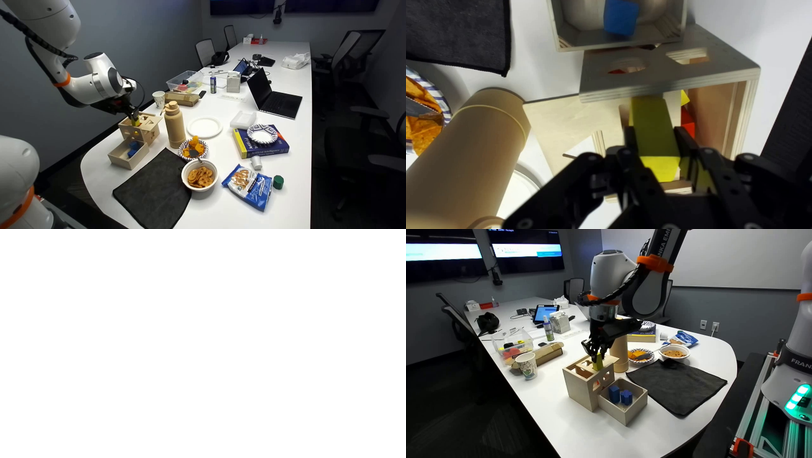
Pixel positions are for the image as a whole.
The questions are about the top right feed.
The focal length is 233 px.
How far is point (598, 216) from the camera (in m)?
0.524
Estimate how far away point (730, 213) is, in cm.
7.5
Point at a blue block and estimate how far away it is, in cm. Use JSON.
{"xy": [621, 16], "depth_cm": 22.4}
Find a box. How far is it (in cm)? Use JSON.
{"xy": [660, 76], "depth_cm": 18.3}
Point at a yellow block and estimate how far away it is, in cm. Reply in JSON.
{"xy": [654, 130], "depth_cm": 16.1}
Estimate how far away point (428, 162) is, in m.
0.210
